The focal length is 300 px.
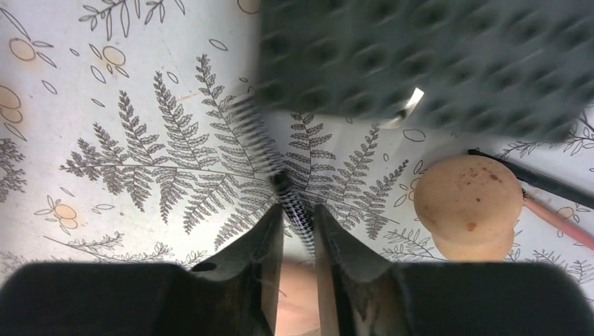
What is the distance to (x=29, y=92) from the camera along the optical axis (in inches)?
4.76

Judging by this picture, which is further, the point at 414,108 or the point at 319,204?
the point at 319,204

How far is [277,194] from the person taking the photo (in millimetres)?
144

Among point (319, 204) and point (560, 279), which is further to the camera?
point (319, 204)

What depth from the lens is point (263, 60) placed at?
0.106m

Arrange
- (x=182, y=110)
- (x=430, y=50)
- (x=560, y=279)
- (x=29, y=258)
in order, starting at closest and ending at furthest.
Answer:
1. (x=560, y=279)
2. (x=430, y=50)
3. (x=182, y=110)
4. (x=29, y=258)

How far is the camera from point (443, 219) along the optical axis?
113 millimetres

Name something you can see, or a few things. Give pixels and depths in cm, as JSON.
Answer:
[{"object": "dark studded plate", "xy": [434, 56], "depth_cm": 10.3}]

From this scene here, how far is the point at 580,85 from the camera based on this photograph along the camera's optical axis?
0.110 m

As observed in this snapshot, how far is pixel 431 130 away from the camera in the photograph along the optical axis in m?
0.128

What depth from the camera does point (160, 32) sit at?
0.358ft

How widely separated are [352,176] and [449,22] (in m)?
0.071

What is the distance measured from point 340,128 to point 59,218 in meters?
0.151

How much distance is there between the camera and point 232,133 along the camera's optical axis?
0.130m

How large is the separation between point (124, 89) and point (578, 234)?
0.228m

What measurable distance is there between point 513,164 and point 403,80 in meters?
0.071

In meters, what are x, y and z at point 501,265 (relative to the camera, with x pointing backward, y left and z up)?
(-0.033, -0.022, -0.010)

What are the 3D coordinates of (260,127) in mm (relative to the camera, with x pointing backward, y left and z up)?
(-128, 16, 18)
